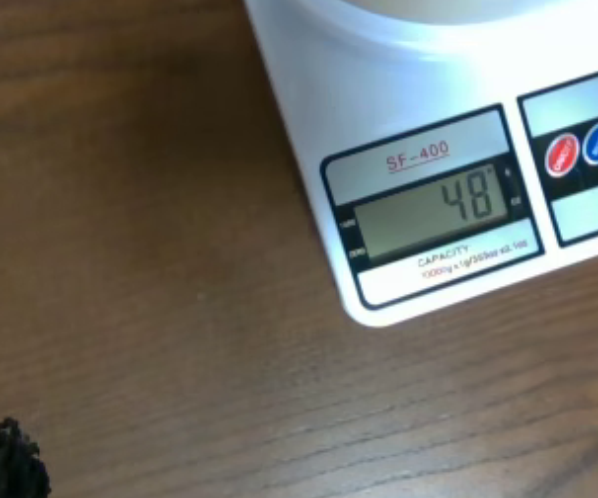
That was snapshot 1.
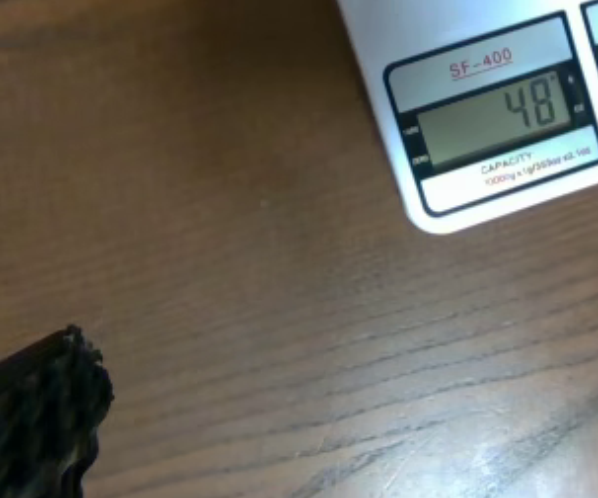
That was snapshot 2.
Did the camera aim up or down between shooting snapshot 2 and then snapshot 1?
Up.
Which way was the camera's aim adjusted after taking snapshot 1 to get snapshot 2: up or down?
Down.
